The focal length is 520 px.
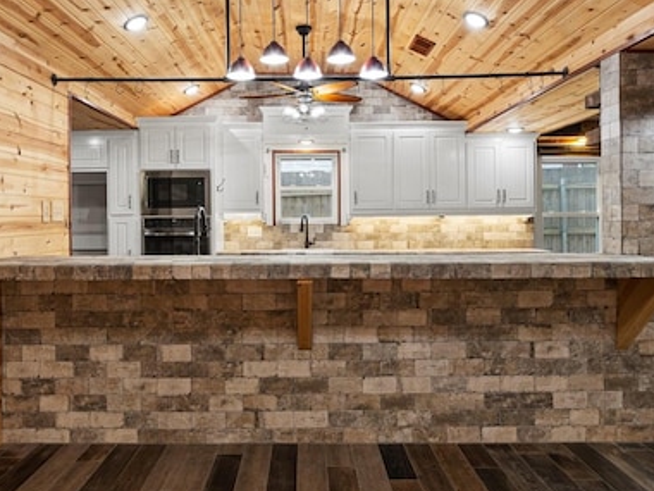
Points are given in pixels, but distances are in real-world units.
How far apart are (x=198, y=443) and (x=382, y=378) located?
1.07 meters

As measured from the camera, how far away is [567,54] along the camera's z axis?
3.58 m

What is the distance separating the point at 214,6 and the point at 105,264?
6.66 feet

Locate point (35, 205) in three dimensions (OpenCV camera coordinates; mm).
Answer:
(-1772, -241, 3055)

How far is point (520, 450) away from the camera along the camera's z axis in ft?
9.53

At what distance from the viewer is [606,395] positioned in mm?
3029

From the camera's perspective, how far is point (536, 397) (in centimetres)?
299

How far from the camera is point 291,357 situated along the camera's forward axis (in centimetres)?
290

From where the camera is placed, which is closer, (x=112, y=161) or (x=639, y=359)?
(x=639, y=359)

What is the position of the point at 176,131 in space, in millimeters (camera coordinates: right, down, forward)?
(-1632, -1229, 5491)

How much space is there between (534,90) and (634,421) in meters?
2.45

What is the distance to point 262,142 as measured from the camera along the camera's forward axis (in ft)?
18.7

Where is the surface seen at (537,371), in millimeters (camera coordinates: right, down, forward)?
(1149, 684, 2985)

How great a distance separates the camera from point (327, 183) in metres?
5.83

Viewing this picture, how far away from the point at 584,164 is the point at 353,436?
218 inches

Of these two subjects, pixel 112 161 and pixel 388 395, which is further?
pixel 112 161

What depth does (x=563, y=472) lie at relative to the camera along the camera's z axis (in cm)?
267

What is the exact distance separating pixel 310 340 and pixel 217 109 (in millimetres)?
4082

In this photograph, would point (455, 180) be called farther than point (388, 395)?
Yes

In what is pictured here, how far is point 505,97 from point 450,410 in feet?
10.2

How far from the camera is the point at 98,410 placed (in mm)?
2860
